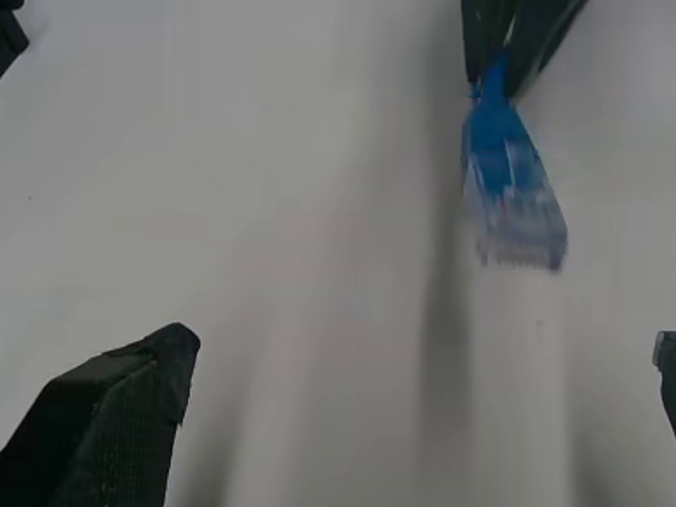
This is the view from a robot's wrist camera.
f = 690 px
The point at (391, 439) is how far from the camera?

About 144 mm.

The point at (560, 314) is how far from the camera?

About 158 mm.

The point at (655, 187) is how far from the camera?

About 178 mm.

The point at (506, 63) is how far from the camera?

About 132 mm.

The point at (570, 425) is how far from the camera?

About 139 mm.

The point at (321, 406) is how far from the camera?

About 152 mm.

